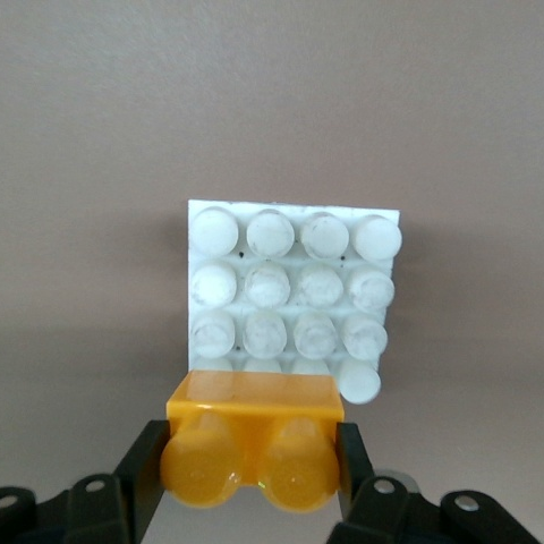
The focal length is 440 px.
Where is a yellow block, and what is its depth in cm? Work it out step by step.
Location: (260, 430)
Opposite edges: (171, 437), (333, 444)
Apparent span = sqrt((333 - 171)^2 + (444 - 437)^2) = 162 px
Real span ≈ 5.3 cm
Distance from the camera = focal length * real span / apparent span = 440 * 5.3 / 162 = 14.4 cm
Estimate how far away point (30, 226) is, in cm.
25.2
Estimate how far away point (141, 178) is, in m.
0.251
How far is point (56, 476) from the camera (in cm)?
30.5
